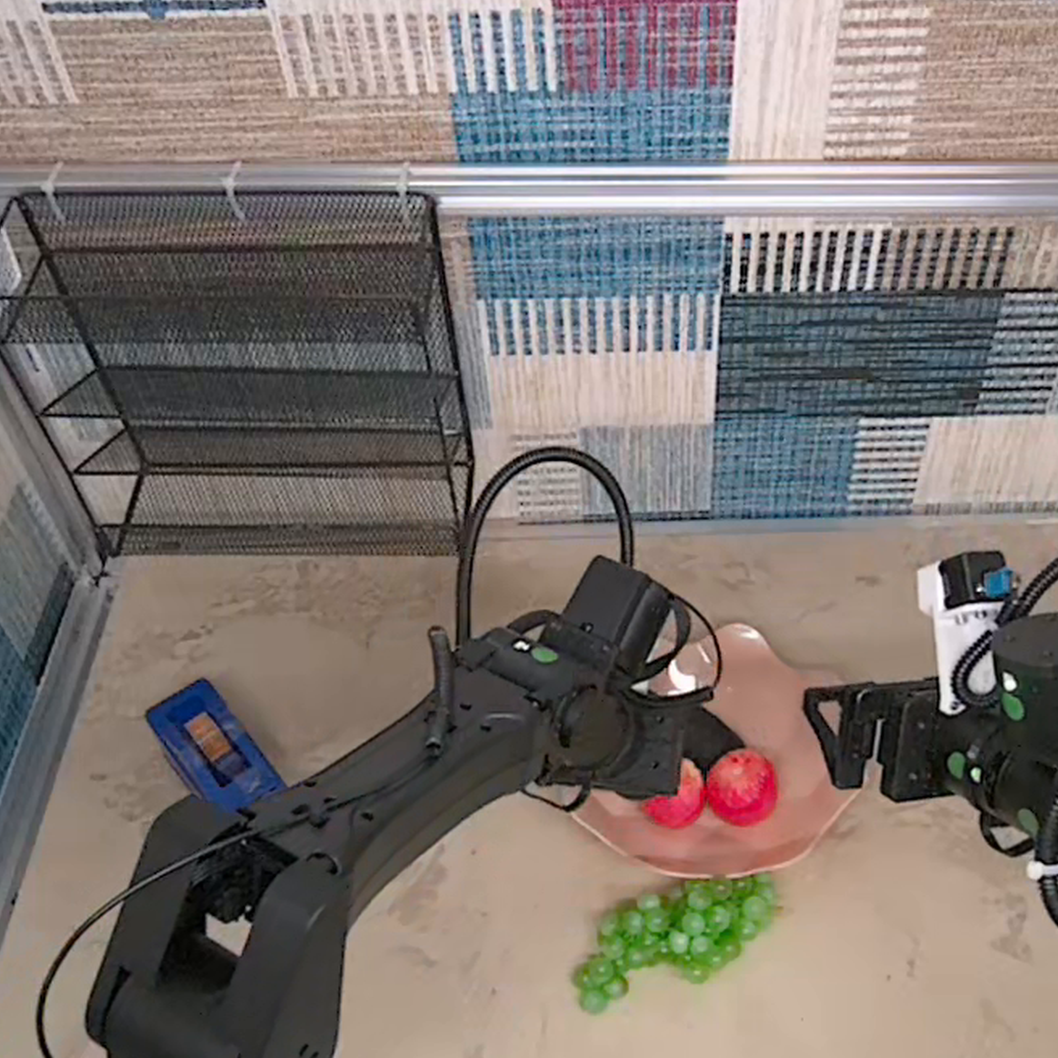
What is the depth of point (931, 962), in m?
0.941
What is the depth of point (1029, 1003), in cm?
92.3
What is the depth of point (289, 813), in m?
0.541
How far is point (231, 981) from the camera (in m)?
0.505
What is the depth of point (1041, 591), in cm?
69.1
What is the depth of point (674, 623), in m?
0.780
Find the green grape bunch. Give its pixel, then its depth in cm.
(691, 928), 90.0 cm
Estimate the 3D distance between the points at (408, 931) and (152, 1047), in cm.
45.3
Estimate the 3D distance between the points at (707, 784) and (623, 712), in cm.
21.1
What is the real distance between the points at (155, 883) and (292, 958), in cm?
6.4
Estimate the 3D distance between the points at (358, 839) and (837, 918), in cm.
52.1
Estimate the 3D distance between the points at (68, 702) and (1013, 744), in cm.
87.1
